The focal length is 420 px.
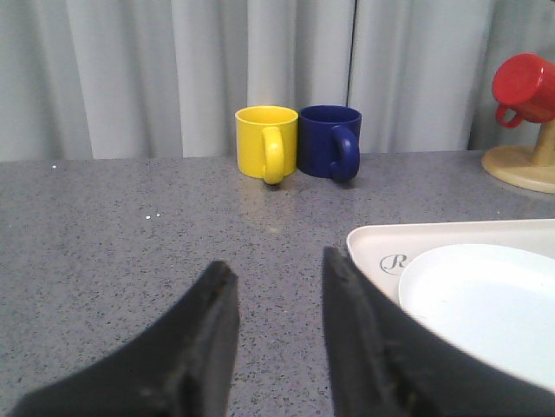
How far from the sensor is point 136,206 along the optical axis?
1.734 ft

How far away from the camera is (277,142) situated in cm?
54.8

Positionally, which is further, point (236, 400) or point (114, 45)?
point (114, 45)

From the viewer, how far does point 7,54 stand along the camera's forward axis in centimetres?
60.2

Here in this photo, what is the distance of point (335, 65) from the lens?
2.012 feet

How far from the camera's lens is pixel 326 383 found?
0.982 ft

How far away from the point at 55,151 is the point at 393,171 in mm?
532

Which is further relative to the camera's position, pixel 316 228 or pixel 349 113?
pixel 349 113

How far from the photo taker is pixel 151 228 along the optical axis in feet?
1.577

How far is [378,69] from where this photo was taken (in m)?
0.627

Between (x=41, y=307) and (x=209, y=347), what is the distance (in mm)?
351

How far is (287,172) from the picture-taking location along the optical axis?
0.609 m

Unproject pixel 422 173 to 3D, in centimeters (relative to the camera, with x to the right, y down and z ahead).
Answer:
(21.1, -2.3, 62.2)

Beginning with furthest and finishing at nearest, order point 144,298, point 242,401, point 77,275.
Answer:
point 77,275, point 144,298, point 242,401

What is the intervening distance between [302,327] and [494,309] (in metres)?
0.165

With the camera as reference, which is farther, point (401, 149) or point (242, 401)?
point (401, 149)

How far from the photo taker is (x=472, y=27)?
59.9cm

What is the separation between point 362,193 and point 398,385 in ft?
1.660

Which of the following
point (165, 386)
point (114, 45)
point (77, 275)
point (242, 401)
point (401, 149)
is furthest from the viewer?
point (401, 149)

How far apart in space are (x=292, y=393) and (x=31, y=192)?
0.449m

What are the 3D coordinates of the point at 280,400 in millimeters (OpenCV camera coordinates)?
(1, 142, 287)

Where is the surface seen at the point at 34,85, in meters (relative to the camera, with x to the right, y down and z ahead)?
(-0.362, -0.154, 0.637)

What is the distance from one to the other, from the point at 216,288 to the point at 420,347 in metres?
0.045
